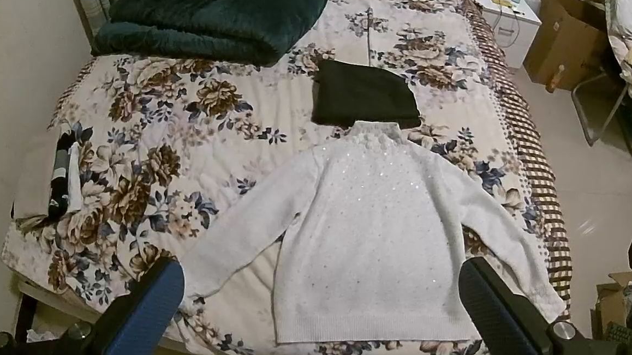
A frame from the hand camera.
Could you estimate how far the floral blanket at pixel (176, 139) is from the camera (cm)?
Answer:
87 cm
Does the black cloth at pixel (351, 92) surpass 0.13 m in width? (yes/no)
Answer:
yes
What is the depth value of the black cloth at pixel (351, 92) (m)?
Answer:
0.95 m
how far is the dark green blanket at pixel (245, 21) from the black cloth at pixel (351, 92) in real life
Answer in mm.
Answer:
423 mm
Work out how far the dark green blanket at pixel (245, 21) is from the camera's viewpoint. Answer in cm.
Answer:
100 cm
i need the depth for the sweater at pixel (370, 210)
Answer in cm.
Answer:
77 cm
